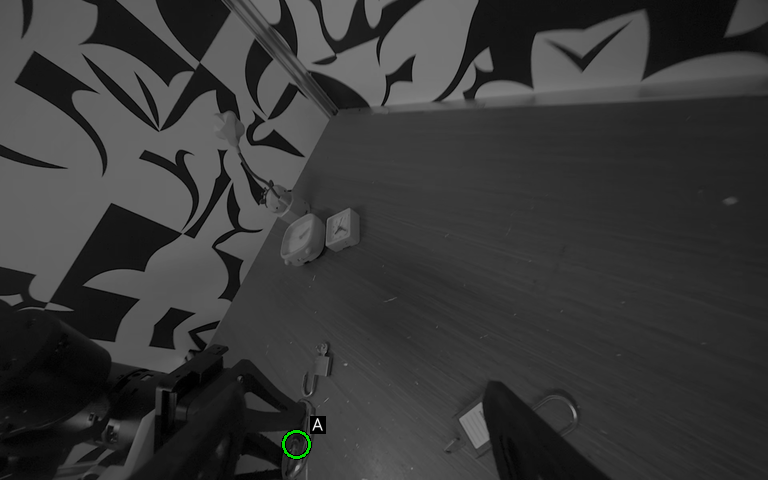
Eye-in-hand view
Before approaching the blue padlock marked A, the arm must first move 5cm left and 14cm down.
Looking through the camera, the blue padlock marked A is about 21cm away.
